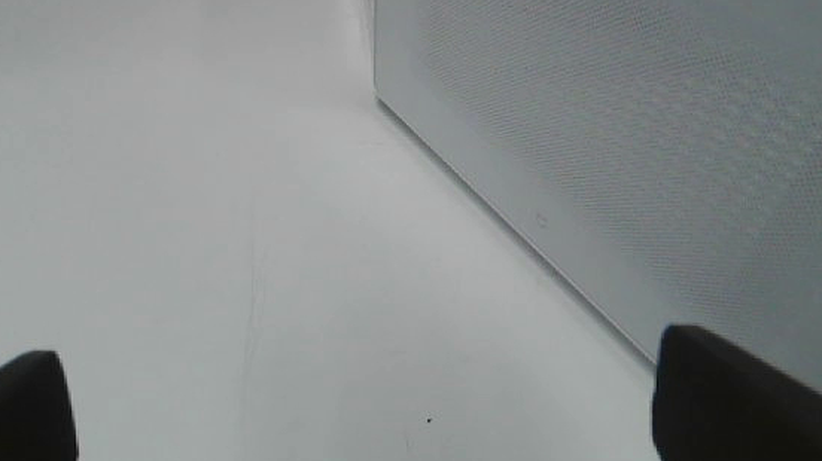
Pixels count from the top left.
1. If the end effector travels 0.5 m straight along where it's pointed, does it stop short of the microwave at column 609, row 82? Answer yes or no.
No.
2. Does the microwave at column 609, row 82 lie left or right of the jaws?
Right.
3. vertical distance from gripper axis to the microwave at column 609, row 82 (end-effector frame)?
Up by 0.007 m.
